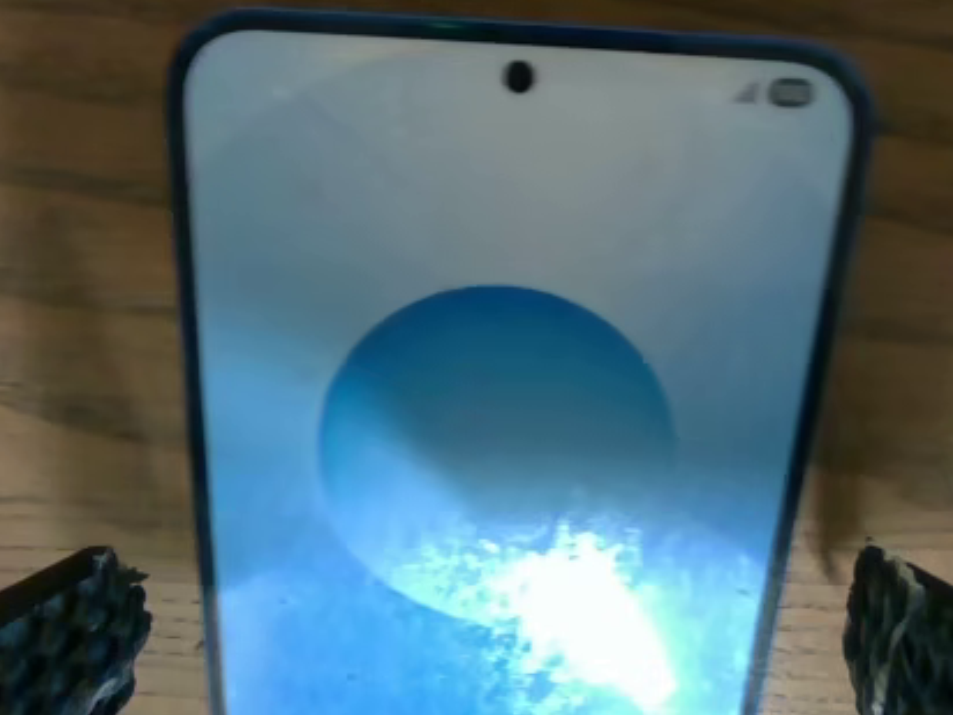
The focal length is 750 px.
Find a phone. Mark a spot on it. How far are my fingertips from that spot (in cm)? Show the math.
Where the fingertips would meet: pixel (493, 602), depth ≈ 9.5 cm
Phone: pixel (519, 216), depth ≈ 8.6 cm
Forward = object depth − fingertip depth = 8.6 − 9.5 = -0.9 cm
Right of the fingertips ≈ 0.3 cm
Down from the fingertips ≈ -4.7 cm
Distance = √(forward² + right² + down²) = √((-0.9)² + 0.3² + (-4.7)²) = 4.8 cm
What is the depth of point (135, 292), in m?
0.093
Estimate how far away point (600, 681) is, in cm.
10.4
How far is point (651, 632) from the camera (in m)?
0.102
